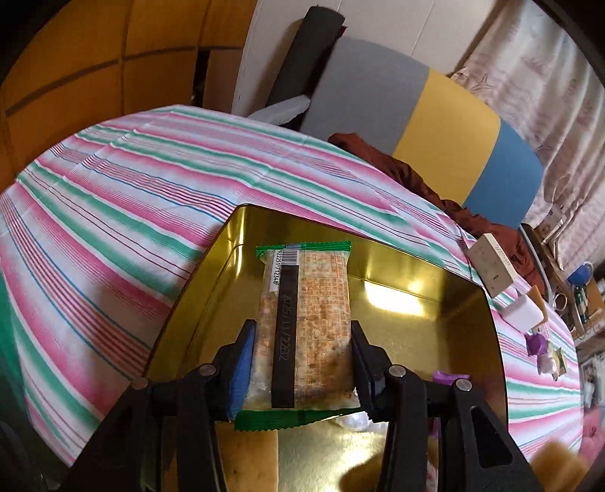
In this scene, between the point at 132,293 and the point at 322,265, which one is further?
the point at 132,293

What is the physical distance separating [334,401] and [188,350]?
117mm

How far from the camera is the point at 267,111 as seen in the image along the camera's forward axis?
0.542 metres

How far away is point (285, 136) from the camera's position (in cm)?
40.3

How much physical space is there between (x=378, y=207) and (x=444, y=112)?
0.729 meters

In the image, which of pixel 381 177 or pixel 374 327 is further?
pixel 381 177

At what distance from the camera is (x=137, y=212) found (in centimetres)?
21.3

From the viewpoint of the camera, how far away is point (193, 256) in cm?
20.1

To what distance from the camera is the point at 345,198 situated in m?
0.317

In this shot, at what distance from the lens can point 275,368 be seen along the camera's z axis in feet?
0.297

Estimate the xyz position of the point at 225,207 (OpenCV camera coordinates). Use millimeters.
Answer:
(-85, -64, 249)

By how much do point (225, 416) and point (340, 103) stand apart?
3.140 feet

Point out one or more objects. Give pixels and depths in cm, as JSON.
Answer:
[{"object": "green-edged cracker packet", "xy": [306, 321], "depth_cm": 10.6}, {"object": "gold tin", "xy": [435, 302], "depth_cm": 23.6}]

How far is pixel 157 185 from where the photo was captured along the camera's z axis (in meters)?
0.245

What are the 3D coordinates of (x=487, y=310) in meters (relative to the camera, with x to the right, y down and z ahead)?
(0.201, 0.049, 0.185)

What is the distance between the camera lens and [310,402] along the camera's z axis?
0.268 ft

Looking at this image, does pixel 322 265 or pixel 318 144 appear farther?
pixel 318 144

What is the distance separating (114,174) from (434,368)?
47.5 centimetres
